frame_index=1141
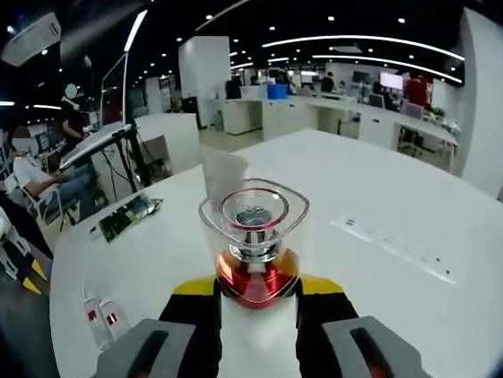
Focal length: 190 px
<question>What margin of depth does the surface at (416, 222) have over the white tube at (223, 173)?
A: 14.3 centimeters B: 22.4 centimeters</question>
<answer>A</answer>
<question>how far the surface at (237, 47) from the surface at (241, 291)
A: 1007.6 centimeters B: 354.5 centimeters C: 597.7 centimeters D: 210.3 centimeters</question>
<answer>C</answer>
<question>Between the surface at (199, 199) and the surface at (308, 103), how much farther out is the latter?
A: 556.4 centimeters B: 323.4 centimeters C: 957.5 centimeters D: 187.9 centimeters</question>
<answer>D</answer>
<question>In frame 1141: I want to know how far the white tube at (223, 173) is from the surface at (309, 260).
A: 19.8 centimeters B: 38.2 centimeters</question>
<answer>A</answer>
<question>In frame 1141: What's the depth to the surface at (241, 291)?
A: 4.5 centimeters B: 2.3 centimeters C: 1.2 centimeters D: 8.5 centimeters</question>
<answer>D</answer>
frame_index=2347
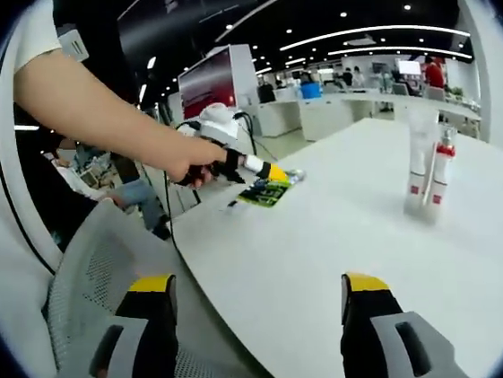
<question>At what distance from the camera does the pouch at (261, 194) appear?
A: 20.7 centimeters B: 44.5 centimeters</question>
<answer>B</answer>
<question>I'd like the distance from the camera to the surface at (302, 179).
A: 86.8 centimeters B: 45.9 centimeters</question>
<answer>B</answer>
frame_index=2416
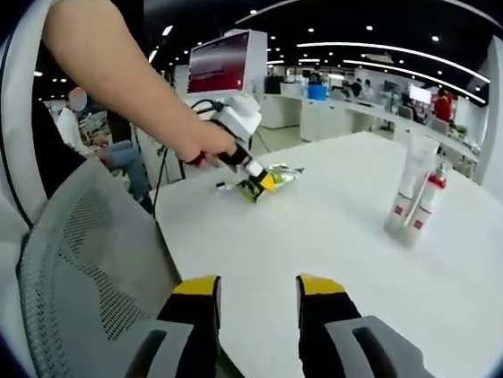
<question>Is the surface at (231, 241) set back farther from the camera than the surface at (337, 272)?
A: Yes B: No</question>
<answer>A</answer>
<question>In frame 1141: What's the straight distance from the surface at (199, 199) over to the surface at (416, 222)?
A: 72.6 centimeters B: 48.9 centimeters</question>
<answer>B</answer>
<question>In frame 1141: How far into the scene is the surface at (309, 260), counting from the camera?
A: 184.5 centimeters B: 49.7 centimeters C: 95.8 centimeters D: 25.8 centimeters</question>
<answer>D</answer>
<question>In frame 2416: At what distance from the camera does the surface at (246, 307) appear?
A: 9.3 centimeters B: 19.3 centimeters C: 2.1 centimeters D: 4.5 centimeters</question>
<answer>B</answer>
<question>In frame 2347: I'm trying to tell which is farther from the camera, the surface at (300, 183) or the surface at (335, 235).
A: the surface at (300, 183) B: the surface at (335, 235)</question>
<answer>A</answer>
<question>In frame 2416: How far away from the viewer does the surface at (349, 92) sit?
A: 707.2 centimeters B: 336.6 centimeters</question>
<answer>B</answer>
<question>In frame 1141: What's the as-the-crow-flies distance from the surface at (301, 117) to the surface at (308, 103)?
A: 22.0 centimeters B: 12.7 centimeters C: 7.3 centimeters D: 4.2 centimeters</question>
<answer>A</answer>
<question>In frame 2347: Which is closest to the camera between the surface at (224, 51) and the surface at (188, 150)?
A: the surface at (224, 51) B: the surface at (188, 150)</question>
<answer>B</answer>
